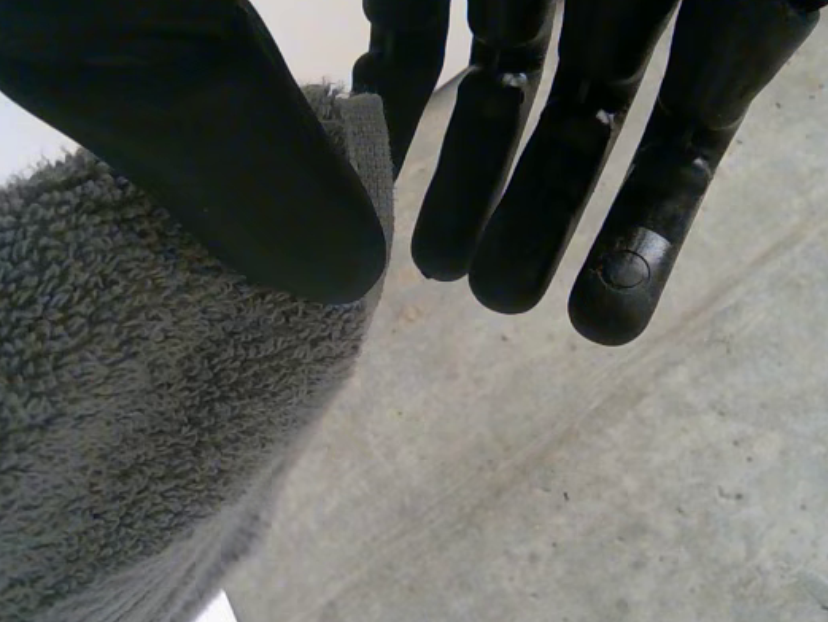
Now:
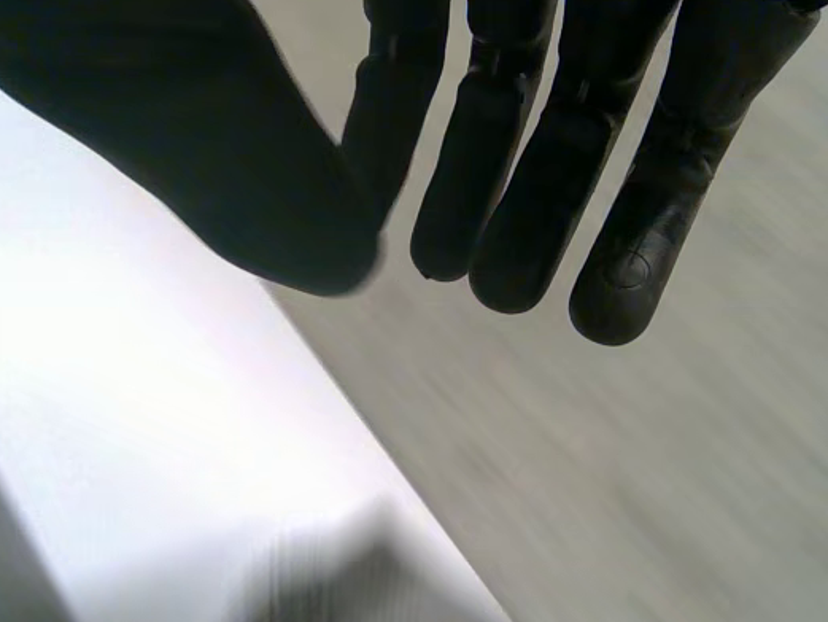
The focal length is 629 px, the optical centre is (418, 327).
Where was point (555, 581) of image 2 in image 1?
out of view
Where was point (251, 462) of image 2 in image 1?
out of view
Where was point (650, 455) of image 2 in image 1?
out of view
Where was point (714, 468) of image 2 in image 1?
out of view
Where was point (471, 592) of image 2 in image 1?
out of view
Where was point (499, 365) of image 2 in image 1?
out of view
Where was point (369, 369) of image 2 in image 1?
out of view
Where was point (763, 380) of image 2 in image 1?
out of view
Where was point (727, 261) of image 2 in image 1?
out of view
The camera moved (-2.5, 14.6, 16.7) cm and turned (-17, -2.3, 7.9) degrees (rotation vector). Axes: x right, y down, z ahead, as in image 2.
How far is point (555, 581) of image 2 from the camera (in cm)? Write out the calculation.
Same point in image 1: out of view, so can't triangulate
Depth: about 58.2 cm
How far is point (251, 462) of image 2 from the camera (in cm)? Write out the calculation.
Same point in image 1: out of view, so can't triangulate
Depth: about 46.3 cm
